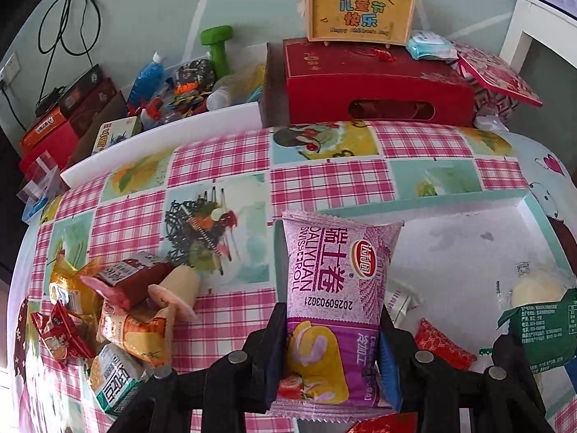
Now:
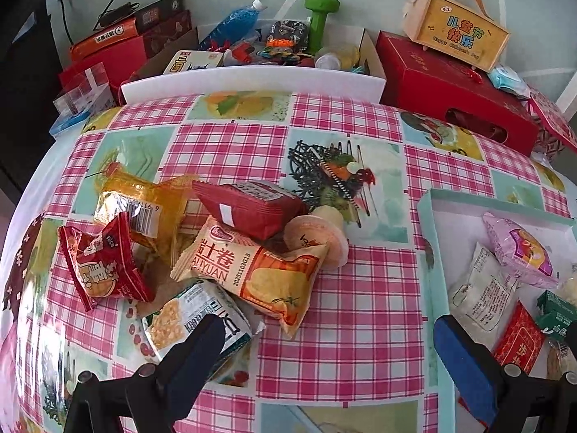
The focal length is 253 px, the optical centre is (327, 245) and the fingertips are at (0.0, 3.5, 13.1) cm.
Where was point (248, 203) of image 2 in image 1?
[105, 288]
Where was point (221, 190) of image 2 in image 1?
[93, 280]
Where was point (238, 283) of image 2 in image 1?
[121, 344]
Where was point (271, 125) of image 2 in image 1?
[153, 192]
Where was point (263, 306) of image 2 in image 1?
[140, 359]
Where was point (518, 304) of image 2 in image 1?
[421, 322]
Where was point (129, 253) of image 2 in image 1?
[71, 326]
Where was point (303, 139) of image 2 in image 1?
[176, 198]
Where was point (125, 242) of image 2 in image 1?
[66, 319]
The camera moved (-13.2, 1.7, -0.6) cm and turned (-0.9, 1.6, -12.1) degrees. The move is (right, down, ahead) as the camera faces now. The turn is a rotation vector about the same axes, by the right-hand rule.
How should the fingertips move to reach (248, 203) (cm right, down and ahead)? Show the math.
Same point in image 1: (105, 288)
Lens distortion: too large to triangulate
Estimated depth: about 13.6 cm
Right of the camera: about -4.4 cm
Down from the camera: about -2.4 cm
From the fingertips = (right, down, depth) - fingertips = (-4.4, -2.4, 13.6) - (0.0, 3.5, 13.1) = (-4.4, -5.9, 0.5) cm
Between the fingers? no
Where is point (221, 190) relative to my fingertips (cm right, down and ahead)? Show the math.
Same point in image 1: (93, 280)
Lens distortion: too large to triangulate
Estimated depth: about 13.6 cm
Right of the camera: about -6.2 cm
Down from the camera: about -3.2 cm
From the fingertips = (right, down, depth) - fingertips = (-6.2, -3.2, 13.6) - (0.0, 3.5, 13.1) = (-6.2, -6.7, 0.5) cm
Between the fingers? no
